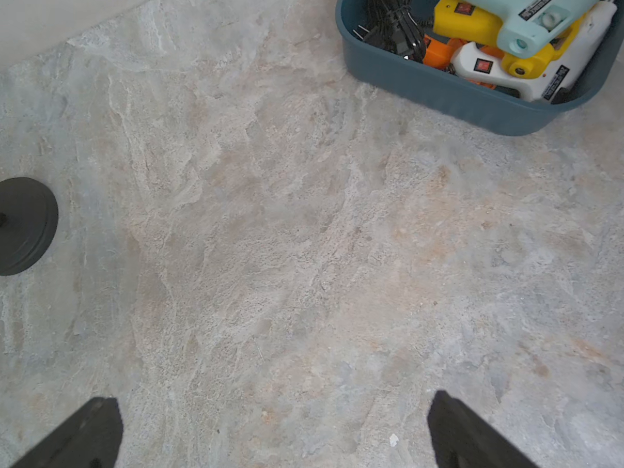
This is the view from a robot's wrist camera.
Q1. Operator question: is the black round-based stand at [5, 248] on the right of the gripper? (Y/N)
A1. N

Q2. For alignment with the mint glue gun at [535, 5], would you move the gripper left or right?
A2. right

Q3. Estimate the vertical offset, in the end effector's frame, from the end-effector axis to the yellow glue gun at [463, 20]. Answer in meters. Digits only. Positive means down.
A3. -0.09

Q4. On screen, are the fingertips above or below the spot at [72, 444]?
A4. above

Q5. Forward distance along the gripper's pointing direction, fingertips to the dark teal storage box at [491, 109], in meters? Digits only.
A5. 0.27

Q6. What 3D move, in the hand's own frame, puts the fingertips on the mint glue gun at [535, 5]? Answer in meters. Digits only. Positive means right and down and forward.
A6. (0.22, -0.10, 0.28)

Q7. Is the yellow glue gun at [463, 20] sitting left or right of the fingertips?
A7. right

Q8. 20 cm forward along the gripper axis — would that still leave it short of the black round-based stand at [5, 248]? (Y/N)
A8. Y

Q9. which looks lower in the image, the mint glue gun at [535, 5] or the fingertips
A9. the fingertips

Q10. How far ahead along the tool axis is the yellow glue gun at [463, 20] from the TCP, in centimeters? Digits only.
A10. 32

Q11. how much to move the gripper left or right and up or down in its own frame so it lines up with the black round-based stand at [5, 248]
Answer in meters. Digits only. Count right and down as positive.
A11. (-0.30, 0.12)

